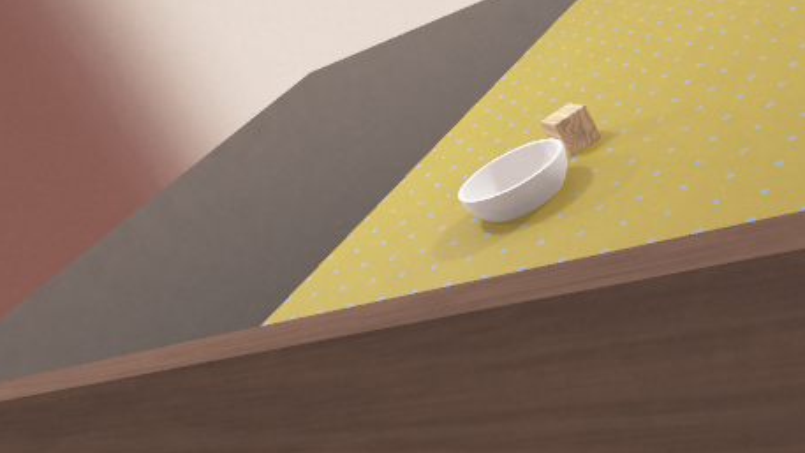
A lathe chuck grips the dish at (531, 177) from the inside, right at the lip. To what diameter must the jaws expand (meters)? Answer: 0.085
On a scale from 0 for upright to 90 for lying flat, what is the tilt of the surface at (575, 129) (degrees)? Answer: 0
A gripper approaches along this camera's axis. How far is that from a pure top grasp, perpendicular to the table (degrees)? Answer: 73
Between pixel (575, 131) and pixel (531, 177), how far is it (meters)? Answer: 0.099
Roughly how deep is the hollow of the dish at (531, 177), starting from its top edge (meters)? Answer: 0.025
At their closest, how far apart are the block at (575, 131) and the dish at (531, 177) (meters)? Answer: 0.016
